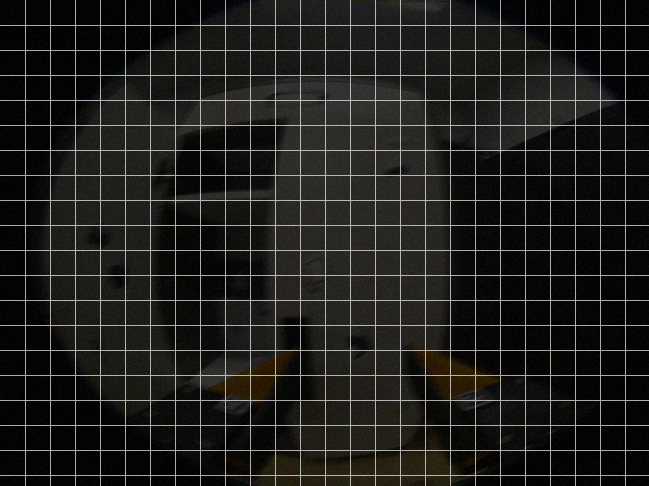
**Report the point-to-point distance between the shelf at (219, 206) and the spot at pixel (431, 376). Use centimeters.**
roughly 42.5 centimeters

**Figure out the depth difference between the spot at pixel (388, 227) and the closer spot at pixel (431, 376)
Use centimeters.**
The spot at pixel (388, 227) is 20.2 centimeters farther back.

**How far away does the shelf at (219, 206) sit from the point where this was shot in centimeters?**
It's 37.8 centimeters away.

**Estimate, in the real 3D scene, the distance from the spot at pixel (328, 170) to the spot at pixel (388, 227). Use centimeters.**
It comes to 12.8 centimeters.

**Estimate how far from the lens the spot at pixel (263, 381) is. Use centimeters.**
Roughly 9.6 centimeters.

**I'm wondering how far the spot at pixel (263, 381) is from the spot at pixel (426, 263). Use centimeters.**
About 26.8 centimeters, straight-line.

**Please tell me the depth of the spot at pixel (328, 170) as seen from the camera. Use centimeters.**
Maybe 30.0 centimeters.

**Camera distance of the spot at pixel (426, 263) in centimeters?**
Roughly 28.2 centimeters from the viewpoint.

